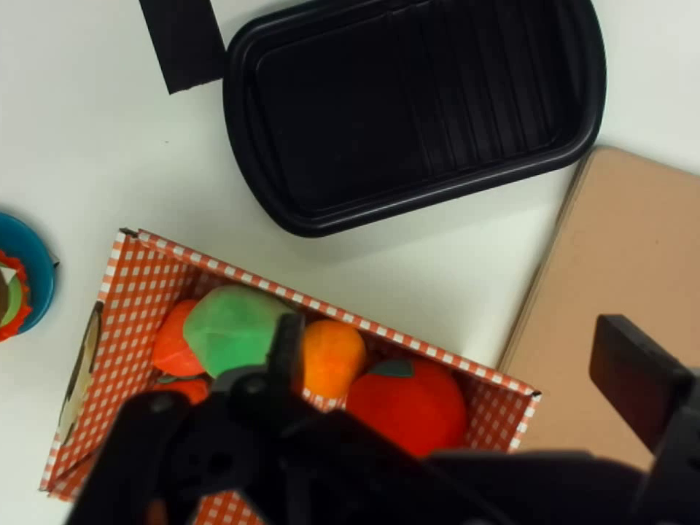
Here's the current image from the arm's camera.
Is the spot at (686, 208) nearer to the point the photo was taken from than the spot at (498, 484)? no
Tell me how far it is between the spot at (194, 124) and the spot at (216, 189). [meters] 0.051
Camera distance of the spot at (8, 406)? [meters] 0.432
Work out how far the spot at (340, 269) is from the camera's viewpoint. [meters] 0.410
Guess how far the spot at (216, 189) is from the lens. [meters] 0.404
